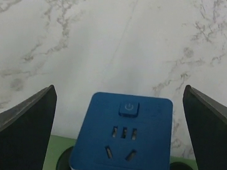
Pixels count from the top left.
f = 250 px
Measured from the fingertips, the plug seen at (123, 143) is 0.031m away.
